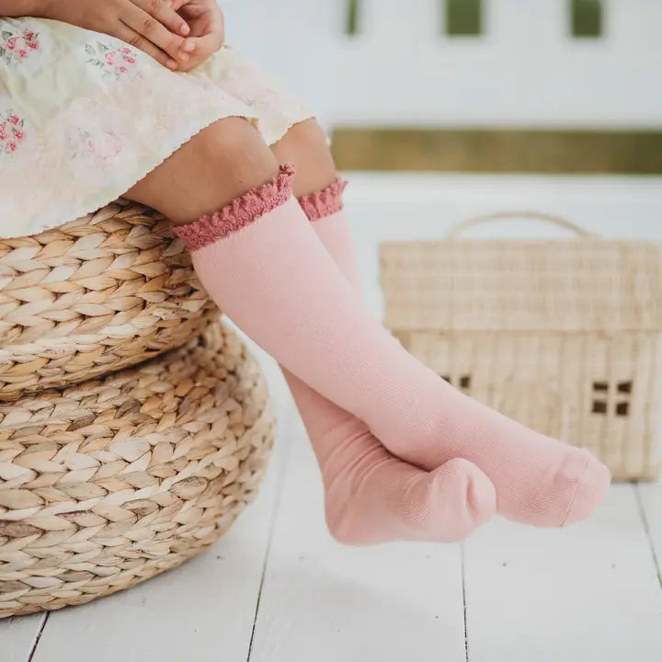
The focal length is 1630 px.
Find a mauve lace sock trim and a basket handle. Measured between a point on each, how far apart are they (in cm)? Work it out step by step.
Mauve lace sock trim: at (238, 211), depth ≈ 110.9 cm
Basket handle: at (518, 214), depth ≈ 145.5 cm
Offset in the image plane ≈ 23.1 cm
Depth offset = 145.5 - 110.9 = 34.6 cm
Total distance = √(offset in the image plane² + depth offset²) = √(23.1² + 34.6²) = 41.6 cm
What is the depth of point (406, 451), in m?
1.156
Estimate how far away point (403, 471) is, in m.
1.149
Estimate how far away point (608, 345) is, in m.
1.403
